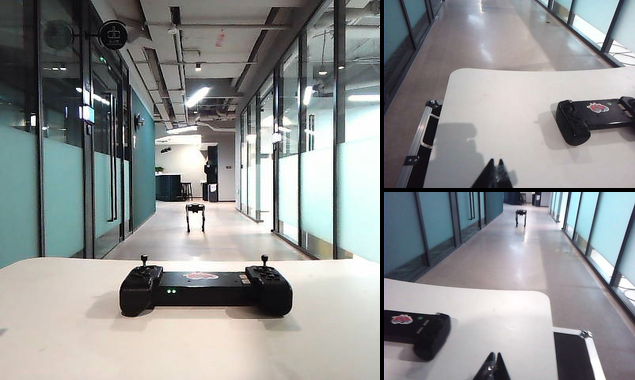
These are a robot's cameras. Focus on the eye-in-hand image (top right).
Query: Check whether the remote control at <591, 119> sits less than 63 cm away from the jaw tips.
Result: Yes.
